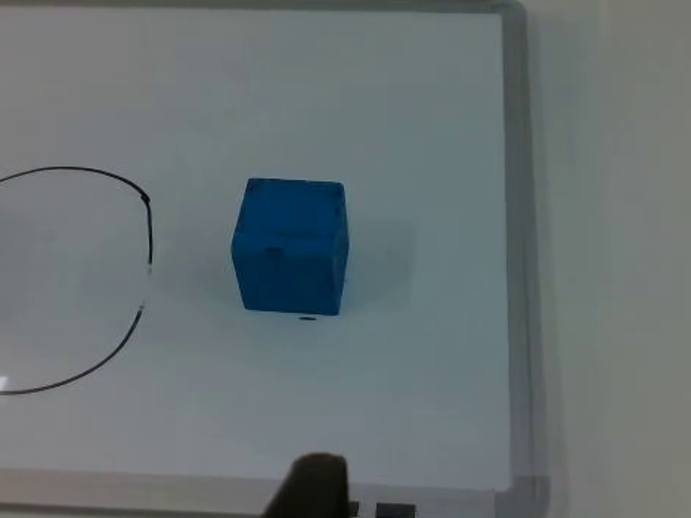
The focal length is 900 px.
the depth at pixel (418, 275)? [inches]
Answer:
18.7 in
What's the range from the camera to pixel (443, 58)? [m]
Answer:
0.591 m
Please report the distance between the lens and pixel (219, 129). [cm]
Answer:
56.2 cm
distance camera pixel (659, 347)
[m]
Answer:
0.440 m
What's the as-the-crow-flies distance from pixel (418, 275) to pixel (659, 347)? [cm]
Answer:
12.7 cm
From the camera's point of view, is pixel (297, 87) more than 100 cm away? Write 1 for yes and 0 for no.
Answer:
0
